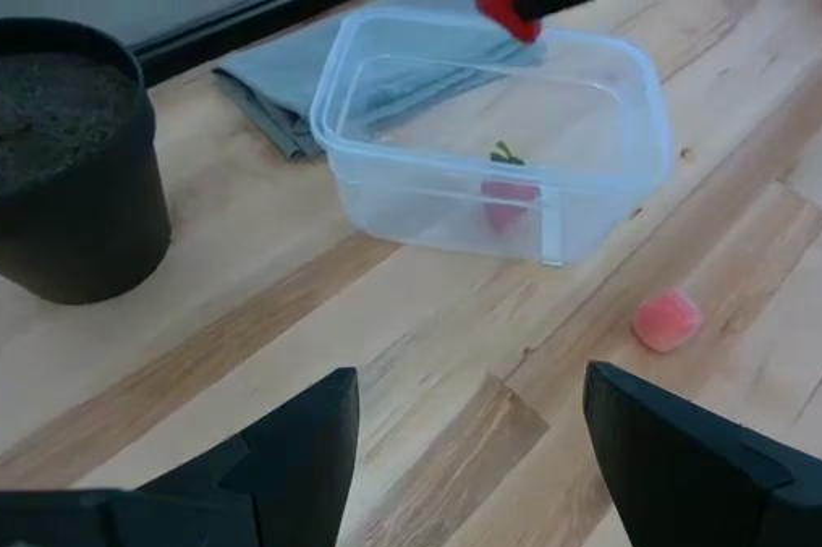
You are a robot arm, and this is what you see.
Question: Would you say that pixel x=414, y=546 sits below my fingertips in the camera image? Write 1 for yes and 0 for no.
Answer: 1

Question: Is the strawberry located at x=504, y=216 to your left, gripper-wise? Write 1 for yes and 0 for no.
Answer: 0

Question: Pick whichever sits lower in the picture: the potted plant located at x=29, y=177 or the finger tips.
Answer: the finger tips

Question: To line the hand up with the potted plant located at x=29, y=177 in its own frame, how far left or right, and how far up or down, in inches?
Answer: left by 6.9 in, up by 1.1 in

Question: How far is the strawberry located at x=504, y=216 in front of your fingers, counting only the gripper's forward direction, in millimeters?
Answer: approx. 171 mm

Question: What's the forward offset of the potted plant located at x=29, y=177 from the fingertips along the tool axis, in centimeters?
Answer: approx. 12.6 cm

